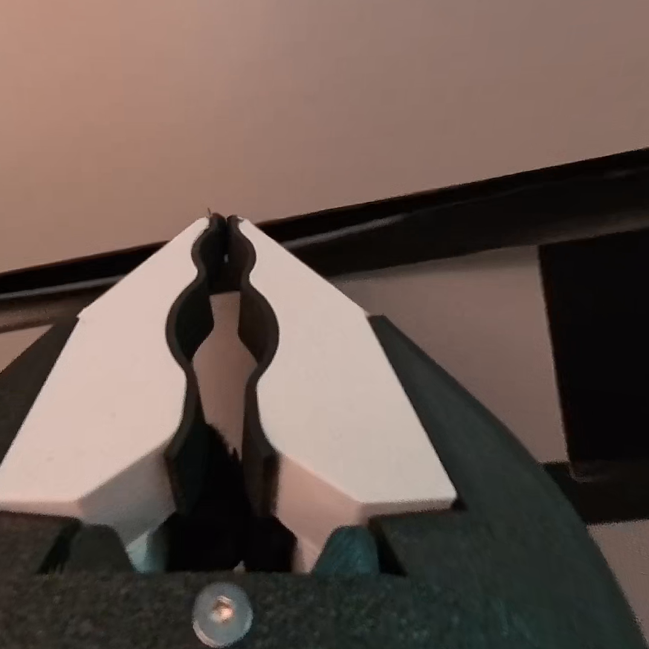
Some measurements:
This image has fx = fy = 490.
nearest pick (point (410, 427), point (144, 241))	point (410, 427)
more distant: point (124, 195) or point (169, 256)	point (124, 195)
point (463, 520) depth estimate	7 cm
